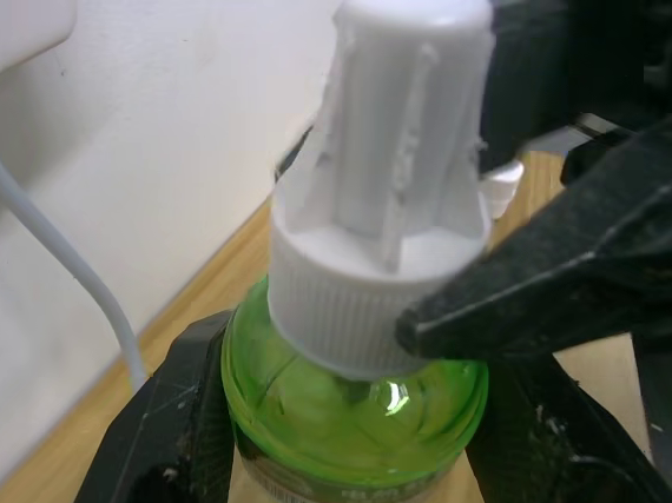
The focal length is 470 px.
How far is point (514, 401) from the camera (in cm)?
6.6
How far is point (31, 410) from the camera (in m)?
0.213
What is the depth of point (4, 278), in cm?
17.6
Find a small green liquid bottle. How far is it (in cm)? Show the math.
Pixel: (347, 452)
Opposite edges: (222, 375), (451, 464)
Apparent span = √((451 - 222)² + (464 - 375)²) = 246 px
Physical span ≈ 3.6 cm
Depth = focal length · physical span / apparent span = 470 · 3.6 / 246 = 6.9 cm
